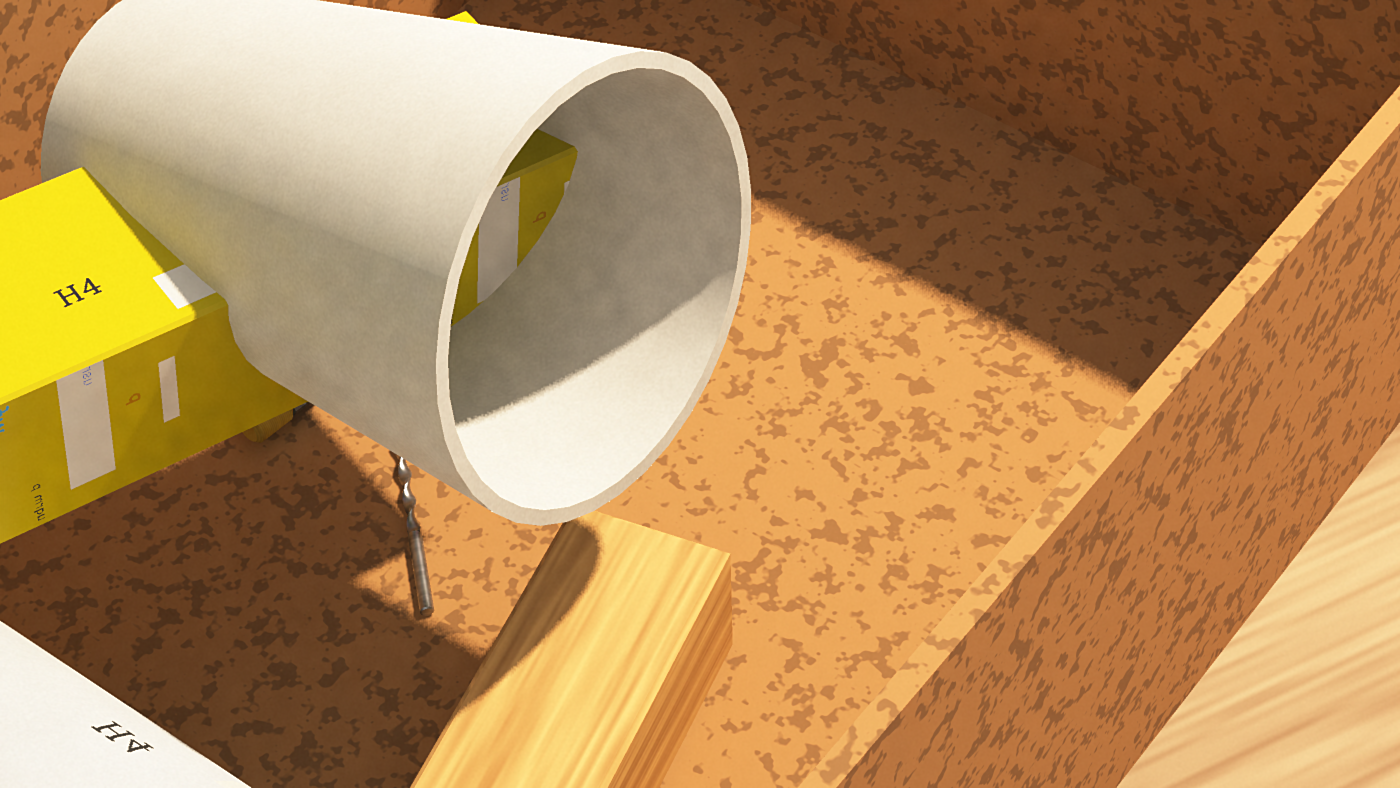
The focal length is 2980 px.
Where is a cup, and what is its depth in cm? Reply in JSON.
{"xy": [384, 203], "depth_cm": 50.7}
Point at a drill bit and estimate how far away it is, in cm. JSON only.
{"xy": [415, 542], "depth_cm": 63.3}
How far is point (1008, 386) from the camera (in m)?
0.66
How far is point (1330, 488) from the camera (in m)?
0.63
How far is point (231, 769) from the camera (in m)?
0.60
